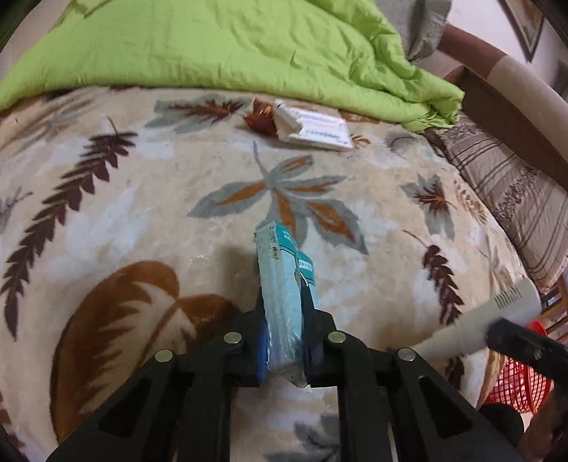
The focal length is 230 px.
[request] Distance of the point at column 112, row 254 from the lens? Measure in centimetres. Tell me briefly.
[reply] Around 12.1 cm.
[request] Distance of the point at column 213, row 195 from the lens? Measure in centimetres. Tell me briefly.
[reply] Around 18.2 cm.
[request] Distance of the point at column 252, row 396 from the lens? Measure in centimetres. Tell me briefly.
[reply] Around 9.9 cm.
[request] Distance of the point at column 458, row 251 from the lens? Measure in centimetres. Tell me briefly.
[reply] Around 24.5 cm.
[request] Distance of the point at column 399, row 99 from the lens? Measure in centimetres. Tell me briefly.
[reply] Around 45.5 cm.
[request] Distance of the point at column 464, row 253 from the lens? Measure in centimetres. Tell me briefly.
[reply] Around 24.8 cm.
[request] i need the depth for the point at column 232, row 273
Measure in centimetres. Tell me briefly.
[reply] Estimated at 14.6 cm.
